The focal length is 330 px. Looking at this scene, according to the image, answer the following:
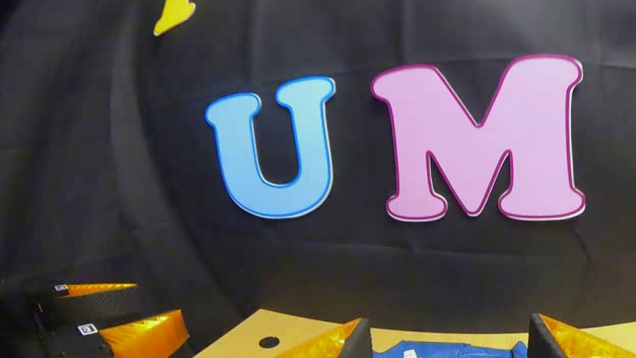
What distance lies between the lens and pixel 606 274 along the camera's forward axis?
1.346 ft

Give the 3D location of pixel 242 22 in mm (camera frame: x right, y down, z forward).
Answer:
(-212, -398, 674)

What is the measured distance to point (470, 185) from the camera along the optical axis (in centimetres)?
51.2

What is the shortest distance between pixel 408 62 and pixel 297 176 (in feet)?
1.11

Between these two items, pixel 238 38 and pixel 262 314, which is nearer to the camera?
pixel 238 38

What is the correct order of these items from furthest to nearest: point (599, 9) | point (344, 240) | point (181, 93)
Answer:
point (181, 93) > point (344, 240) > point (599, 9)

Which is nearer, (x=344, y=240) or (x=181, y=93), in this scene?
(x=344, y=240)

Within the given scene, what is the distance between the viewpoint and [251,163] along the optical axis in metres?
0.73

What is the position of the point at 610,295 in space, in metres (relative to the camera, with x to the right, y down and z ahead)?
(0.555, 0.275, 0.413)

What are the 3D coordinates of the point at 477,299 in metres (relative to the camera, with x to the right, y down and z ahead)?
(0.307, 0.284, 0.564)

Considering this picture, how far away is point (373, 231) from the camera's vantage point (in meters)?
0.64

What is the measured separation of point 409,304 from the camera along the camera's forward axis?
64.8cm

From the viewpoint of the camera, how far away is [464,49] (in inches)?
18.78

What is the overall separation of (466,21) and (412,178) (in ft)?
1.11

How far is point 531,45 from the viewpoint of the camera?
41.9 cm

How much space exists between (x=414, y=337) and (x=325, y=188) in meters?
0.43

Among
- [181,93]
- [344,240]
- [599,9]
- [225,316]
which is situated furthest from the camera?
[225,316]

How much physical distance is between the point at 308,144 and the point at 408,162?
210mm

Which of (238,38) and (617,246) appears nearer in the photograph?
(617,246)

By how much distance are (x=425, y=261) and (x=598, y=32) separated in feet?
1.99

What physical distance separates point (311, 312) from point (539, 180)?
2.177ft

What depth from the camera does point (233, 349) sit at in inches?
28.06

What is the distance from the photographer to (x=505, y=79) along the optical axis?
1.449 feet
